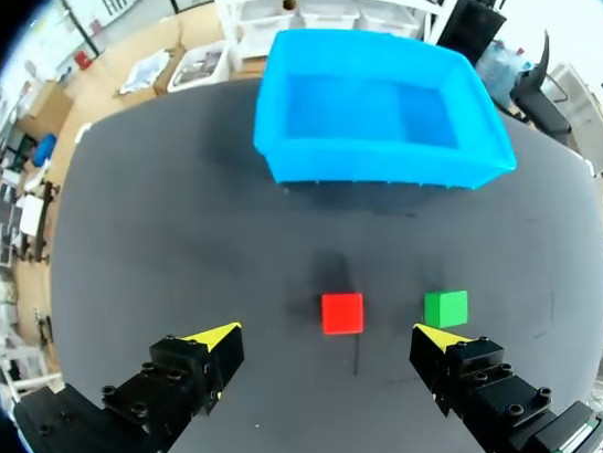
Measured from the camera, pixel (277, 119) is 19cm away.
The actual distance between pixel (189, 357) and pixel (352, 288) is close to 16cm.
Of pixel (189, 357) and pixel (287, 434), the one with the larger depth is pixel (287, 434).
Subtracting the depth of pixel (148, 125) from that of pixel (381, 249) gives -5cm.
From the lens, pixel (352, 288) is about 19cm away.
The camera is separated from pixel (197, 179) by 23cm.
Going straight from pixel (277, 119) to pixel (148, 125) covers 21cm.
